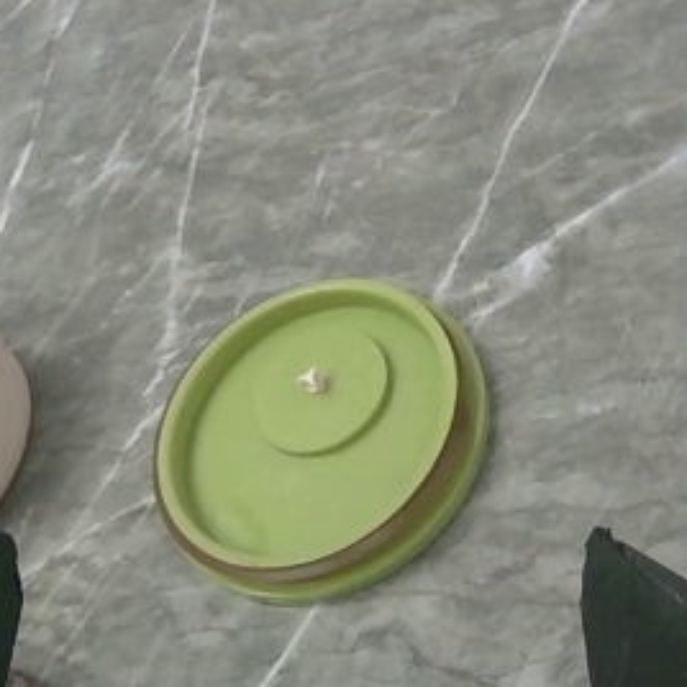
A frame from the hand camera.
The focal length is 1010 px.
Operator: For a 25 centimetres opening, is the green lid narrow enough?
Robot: Yes.
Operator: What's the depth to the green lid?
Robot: 31.7 centimetres.
